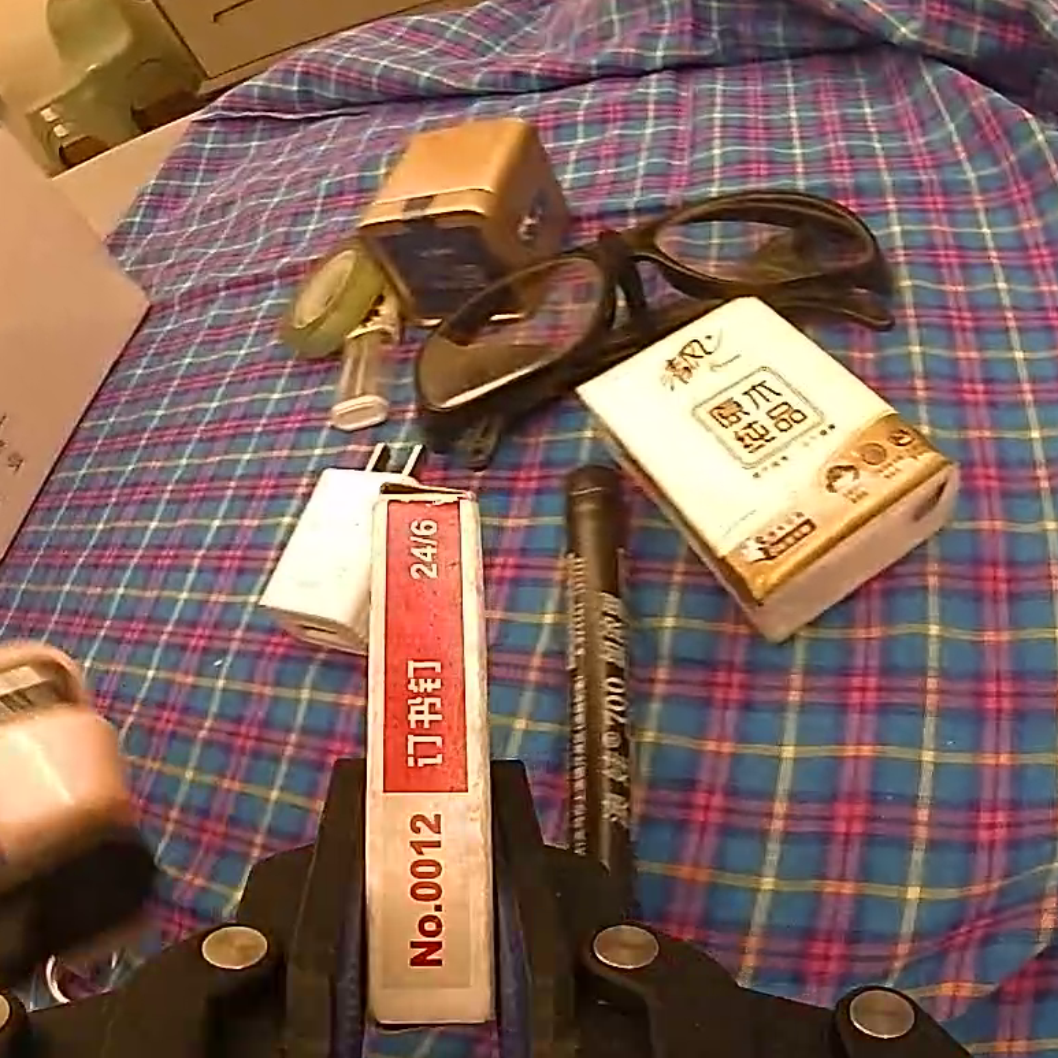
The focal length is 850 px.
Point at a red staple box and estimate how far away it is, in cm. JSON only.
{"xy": [424, 735], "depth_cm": 10.0}
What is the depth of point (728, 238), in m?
0.236
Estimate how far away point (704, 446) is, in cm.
17.0
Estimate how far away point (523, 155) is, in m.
0.234
